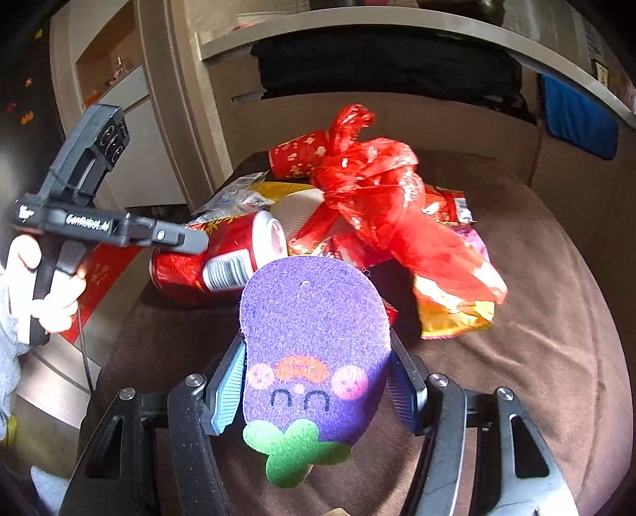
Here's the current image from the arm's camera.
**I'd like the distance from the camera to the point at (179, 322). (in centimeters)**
Its depth is about 18.2 cm.

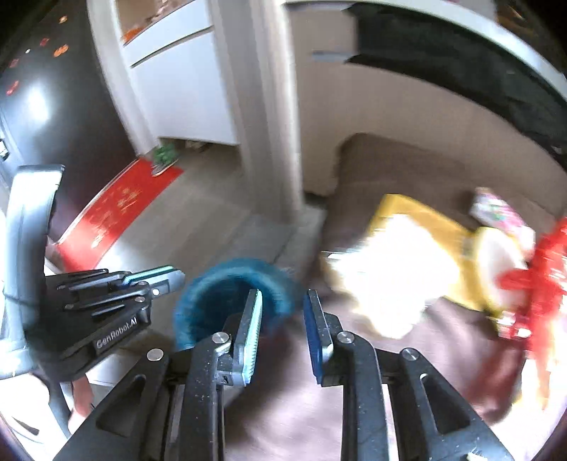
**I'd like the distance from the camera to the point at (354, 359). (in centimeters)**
Its depth is about 6.2 cm.

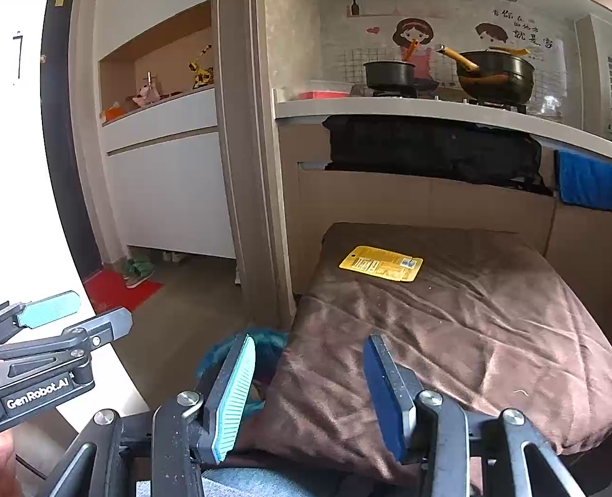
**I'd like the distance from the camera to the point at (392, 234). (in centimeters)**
Its depth is about 67.1 cm.

